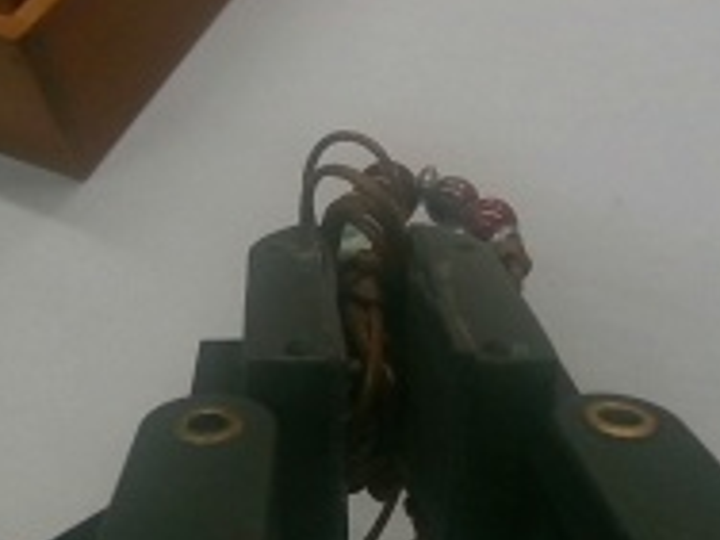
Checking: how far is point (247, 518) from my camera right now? 61 millimeters.
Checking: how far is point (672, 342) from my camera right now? 194 millimeters.
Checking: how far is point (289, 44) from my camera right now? 259 millimeters.
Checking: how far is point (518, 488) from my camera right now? 81 millimeters.
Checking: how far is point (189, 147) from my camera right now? 235 millimeters.
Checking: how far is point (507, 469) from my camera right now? 80 millimeters.
